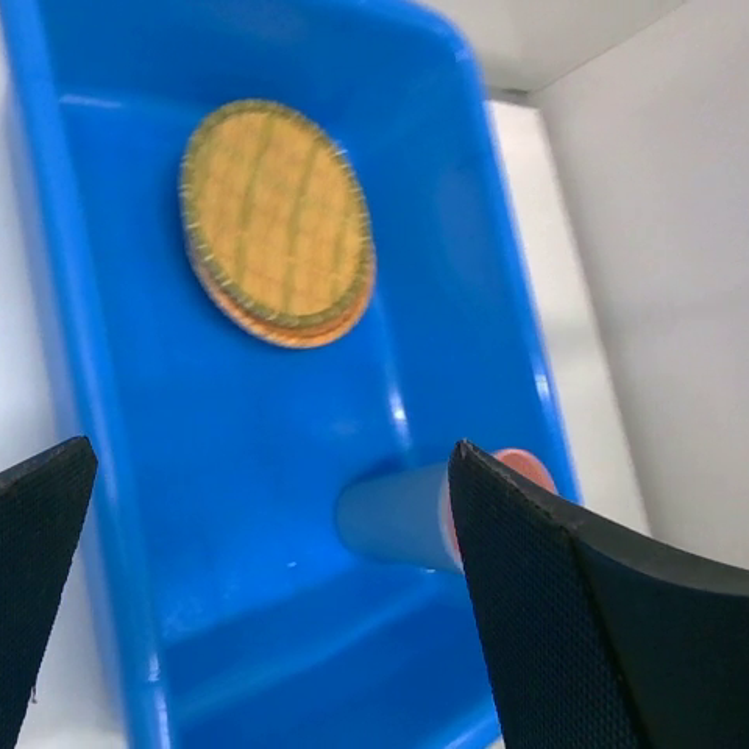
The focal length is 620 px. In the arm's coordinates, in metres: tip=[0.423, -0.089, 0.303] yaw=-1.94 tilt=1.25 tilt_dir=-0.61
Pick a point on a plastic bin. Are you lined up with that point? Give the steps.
Plastic bin: at (255, 635)
Where the gripper would land, going straight down: (16, 512)
Offset right in the picture ≈ 0.175 m
Offset up in the picture ≈ -0.079 m
Picture right, in the arm's axes = (cos(yaw), sin(yaw)) = (cos(-1.94), sin(-1.94)) = (-0.361, -0.933)
Picture up, in the arm's axes = (-sin(yaw), cos(yaw)) = (0.933, -0.361)
Move = offset right × picture right + offset up × picture up = 0.175 × (-0.361, -0.933) + (-0.079) × (0.933, -0.361) = (-0.137, -0.135) m
Goal = tip + move = (0.423, -0.089) + (-0.137, -0.135) = (0.286, -0.224) m
Distance to move = √((-0.137)² + (-0.135)²) = 0.192 m
Lined up (within 0.02 m)? 0.192 ≥ 0.02, so no
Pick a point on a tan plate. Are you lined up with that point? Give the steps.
Tan plate: at (272, 202)
Where the gripper would land, going straight down: (16, 512)
Offset right in the picture ≈ 0.149 m
Offset up in the picture ≈ 0.247 m
Picture right, in the arm's axes = (cos(yaw), sin(yaw)) = (cos(-1.94), sin(-1.94)) = (-0.361, -0.933)
Picture up, in the arm's axes = (-sin(yaw), cos(yaw)) = (0.933, -0.361)
Move = offset right × picture right + offset up × picture up = 0.149 × (-0.361, -0.933) + 0.247 × (0.933, -0.361) = (0.177, -0.228) m
Goal = tip + move = (0.423, -0.089) + (0.177, -0.228) = (0.600, -0.317) m
Distance to move = √(0.177² + (-0.228)²) = 0.289 m
Lined up (within 0.02 m)? 0.289 ≥ 0.02, so no
